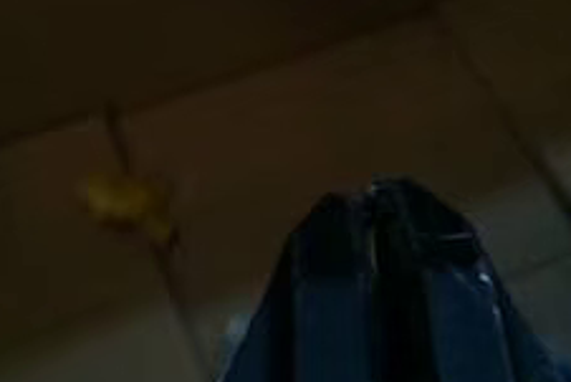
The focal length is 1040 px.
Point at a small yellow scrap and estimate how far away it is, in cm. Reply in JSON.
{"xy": [125, 203], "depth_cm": 39.2}
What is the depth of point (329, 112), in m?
0.434
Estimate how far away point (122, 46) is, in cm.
40.5
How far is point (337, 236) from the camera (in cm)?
8.9
